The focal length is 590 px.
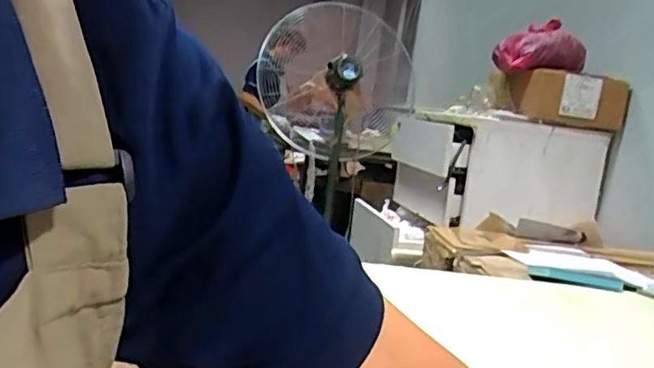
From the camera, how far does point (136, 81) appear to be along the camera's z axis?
0.649 ft

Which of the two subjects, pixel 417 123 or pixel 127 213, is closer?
pixel 127 213

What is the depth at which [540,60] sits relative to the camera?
157.9cm

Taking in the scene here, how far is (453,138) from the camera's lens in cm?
151.0

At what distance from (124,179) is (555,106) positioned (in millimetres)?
1524

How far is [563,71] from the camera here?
1508 millimetres

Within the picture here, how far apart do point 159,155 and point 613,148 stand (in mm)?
1770

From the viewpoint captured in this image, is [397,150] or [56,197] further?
[397,150]

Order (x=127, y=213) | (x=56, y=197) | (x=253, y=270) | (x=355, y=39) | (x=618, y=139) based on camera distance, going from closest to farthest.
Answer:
(x=56, y=197)
(x=127, y=213)
(x=253, y=270)
(x=618, y=139)
(x=355, y=39)

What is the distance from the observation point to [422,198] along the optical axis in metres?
1.609

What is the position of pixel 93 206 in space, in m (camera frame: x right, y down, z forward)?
(-0.072, 0.007, 0.182)

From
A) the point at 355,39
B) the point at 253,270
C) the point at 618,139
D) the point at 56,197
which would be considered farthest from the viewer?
the point at 355,39

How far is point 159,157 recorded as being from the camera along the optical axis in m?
0.198

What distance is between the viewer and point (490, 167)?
5.061 feet

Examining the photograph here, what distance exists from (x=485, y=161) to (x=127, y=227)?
4.693 feet

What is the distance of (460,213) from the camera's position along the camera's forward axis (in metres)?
1.520

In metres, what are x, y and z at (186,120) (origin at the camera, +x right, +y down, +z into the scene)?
(-0.049, -0.022, 0.209)

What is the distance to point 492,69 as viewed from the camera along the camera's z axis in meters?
1.663

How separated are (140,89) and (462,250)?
36.46 inches

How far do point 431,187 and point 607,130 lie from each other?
559 millimetres

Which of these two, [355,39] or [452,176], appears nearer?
[452,176]

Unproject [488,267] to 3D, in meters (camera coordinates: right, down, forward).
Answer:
(0.252, 0.130, 0.921)

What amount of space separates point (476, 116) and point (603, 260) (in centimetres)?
59.2
